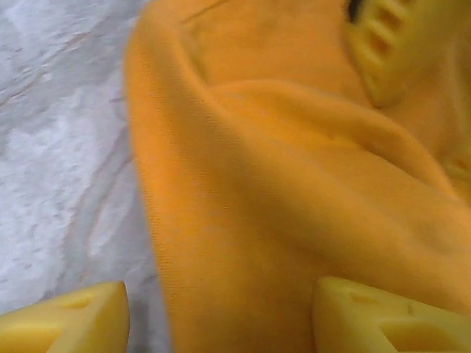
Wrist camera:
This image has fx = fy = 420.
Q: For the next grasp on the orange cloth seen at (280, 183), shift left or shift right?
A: Right
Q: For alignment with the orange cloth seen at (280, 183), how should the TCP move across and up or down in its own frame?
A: 14 mm right, 21 mm up
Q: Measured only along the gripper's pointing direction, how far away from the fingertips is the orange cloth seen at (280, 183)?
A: About 16 mm
